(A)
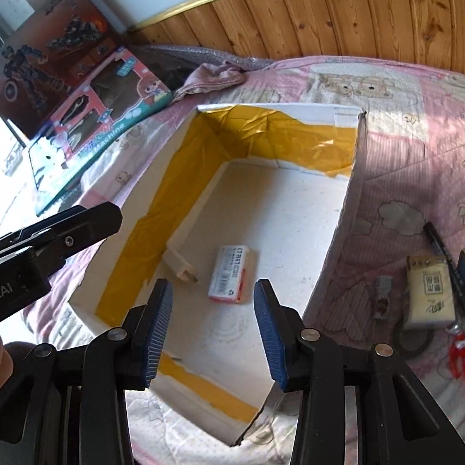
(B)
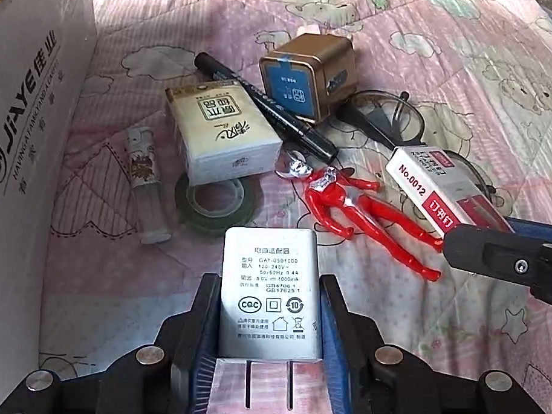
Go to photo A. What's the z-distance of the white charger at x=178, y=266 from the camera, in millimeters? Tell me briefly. Around 317mm.
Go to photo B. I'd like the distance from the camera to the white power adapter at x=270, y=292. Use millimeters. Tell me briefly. Around 108mm.
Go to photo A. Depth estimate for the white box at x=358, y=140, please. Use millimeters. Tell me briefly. Looks like 191mm.
